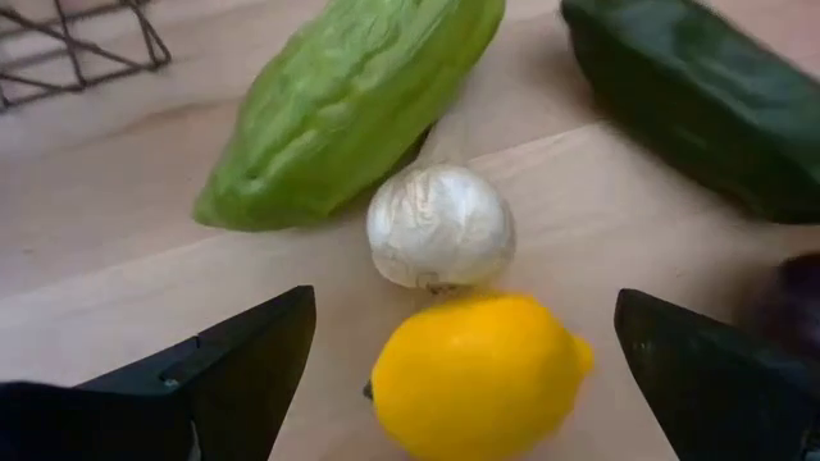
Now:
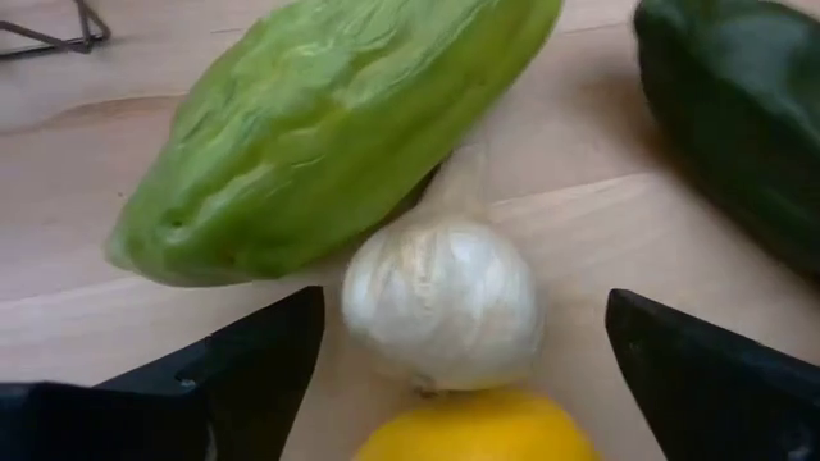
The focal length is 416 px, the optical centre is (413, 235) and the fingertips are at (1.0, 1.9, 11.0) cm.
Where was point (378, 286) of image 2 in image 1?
[392, 209]
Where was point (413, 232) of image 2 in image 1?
[413, 174]
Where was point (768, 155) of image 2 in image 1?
[669, 100]
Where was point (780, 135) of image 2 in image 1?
[675, 84]
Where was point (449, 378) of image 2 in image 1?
[446, 268]
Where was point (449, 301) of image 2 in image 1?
[442, 213]
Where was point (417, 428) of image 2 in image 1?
[427, 318]
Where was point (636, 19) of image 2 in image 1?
[563, 9]
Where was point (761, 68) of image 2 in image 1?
[654, 37]
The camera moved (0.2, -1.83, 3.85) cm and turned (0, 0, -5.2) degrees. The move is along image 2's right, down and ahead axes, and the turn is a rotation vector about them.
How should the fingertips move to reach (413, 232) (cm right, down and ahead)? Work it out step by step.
In image 1: (413, 174)
Lens distortion: small
With the camera's turn undone = (413, 174) rotated by (0, 0, 5.2) degrees = (419, 174)
Parallax in y = 174 − 232 = -58 px
Pixels from centre = 174 − 235 = -61 px
Depth = (focal length × move down − pixels from centre × move ahead) ÷ parallax = (416 × (-1.83) − (-61) × 3.85) ÷ (-58) = (-761.28 − (-234.85)) ÷ (-58) = -526.43 ÷ (-58) = 9.1 cm
Right of the camera = (x − centre x) × depth ÷ focal length = (413 − 413) × 9.1 ÷ 416 = 0.0 cm
Down from the camera = (y − centre y) × depth ÷ focal length = (232 − 235) × 9.1 ÷ 416 = -0.1 cm
From the fingertips = (right, down, depth) − fingertips = (0.0, -0.1, 9.1) − (1.0, 1.9, 11.0) = (-1.0, -2.0, -1.9) cm
Between the fingers? no
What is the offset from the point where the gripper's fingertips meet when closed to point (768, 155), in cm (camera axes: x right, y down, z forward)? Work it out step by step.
In image 1: (669, 100)
Lens distortion: small
With the camera's turn undone = (669, 100) rotated by (0, 0, 5.2) degrees = (680, 124)
Parallax in x = 680 − 768 = -88 px
Pixels from centre = 680 − 413 = 267 px
Depth = (focal length × move right − pixels from centre × move ahead) ÷ parallax = (416 × 0.2 − 267 × 3.85) ÷ (-88) = (83.2 − 1027.95) ÷ (-88) = -944.75 ÷ (-88) = 10.7 cm
Right of the camera = (x − centre x) × depth ÷ focal length = (768 − 413) × 10.7 ÷ 416 = 9.1 cm
Down from the camera = (y − centre y) × depth ÷ focal length = (155 − 235) × 10.7 ÷ 416 = -2.1 cm
From the fingertips = (right, down, depth) − fingertips = (9.1, -2.1, 10.7) − (1.0, 1.9, 11.0) = (8.1, -4.0, -0.3) cm
Between the fingers? no
